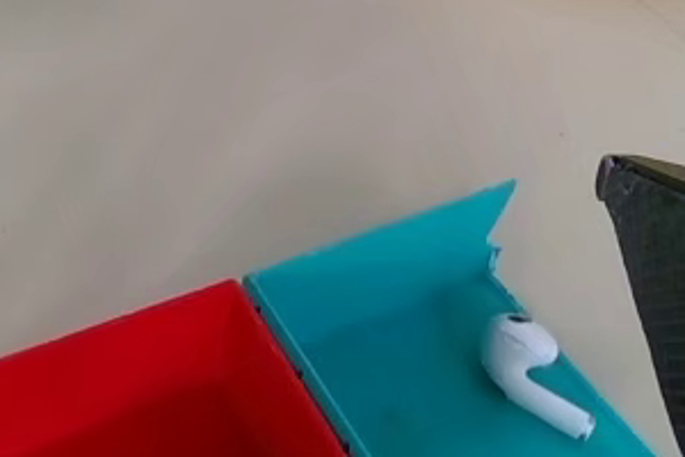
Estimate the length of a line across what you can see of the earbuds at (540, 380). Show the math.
Real span ≈ 3.2 cm
Edges: (491, 321), (587, 437)
Span in pixels = √((587 - 491)² + (437 - 321)²) = 151 px
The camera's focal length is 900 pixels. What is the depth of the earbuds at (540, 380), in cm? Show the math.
Distance = focal length × real span / span in pixels = 900 × 3.2 / 151 = 19.1 cm
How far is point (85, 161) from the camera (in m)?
0.248
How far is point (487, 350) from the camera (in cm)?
21.1
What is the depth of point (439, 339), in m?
0.221
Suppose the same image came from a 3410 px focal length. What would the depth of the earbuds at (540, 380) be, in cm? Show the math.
Distance = focal length × real span / span in pixels = 3410 × 3.2 / 151 = 72.3 cm
